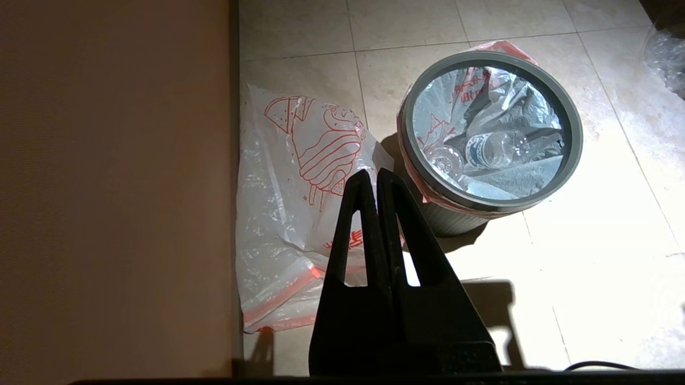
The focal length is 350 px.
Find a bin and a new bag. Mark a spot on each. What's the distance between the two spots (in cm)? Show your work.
Bin: at (576, 144), depth ~ 49.3 cm
New bag: at (289, 176), depth ~ 65.7 cm
Gap across the image ~ 43.4 cm
Depth gap = 65.7 - 49.3 = 16.4 cm
Straight-line distance = sqrt(gap across the image**2 + depth gap**2) = sqrt(43.4**2 + 16.4**2) = 46.4 cm
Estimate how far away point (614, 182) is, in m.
0.79
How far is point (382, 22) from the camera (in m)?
0.97
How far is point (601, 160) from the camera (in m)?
0.81
